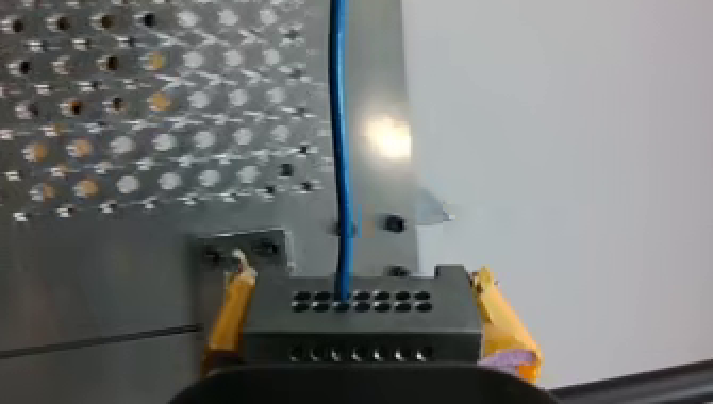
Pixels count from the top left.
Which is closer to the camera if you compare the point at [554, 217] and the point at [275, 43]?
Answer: The point at [275, 43].
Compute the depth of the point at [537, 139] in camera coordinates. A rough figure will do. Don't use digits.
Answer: Sixteen inches.
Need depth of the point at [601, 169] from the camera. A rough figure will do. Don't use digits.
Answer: Seventeen inches.
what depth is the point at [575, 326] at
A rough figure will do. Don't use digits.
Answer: Seventeen inches.
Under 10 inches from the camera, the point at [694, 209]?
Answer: Nope.
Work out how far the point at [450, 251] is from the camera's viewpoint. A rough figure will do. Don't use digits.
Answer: Sixteen inches.
